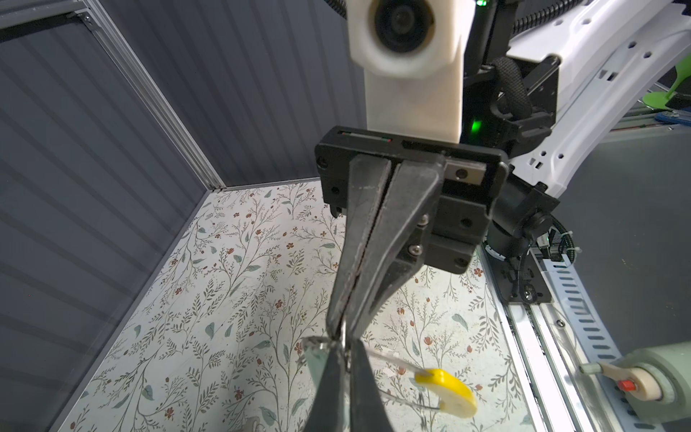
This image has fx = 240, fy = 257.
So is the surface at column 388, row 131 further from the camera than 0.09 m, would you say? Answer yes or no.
yes

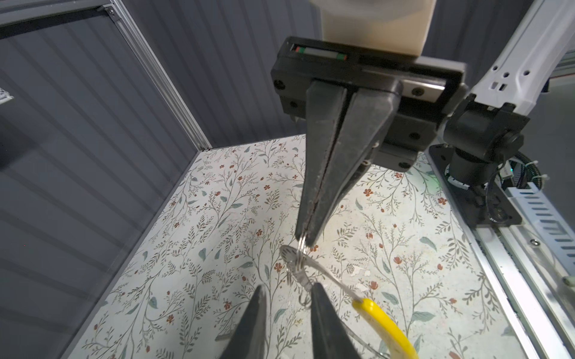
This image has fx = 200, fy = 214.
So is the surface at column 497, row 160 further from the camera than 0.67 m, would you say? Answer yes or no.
no

